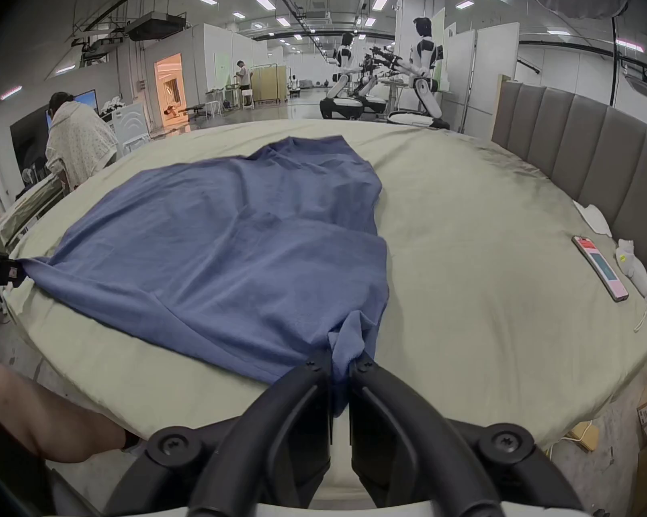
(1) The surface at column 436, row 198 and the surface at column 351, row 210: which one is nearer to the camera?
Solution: The surface at column 351, row 210.
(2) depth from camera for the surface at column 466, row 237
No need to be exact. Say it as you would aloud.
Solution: Twenty-six centimetres.
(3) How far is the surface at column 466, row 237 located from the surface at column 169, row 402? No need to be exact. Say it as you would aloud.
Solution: Thirty-six centimetres.
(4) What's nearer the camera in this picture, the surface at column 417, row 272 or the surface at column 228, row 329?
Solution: The surface at column 228, row 329.
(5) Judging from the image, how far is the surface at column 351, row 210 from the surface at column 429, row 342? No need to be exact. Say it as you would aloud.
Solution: Nineteen centimetres.
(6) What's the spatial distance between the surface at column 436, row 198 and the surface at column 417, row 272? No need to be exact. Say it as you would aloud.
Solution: Nineteen centimetres.
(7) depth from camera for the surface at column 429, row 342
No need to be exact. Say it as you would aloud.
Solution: Sixteen centimetres.
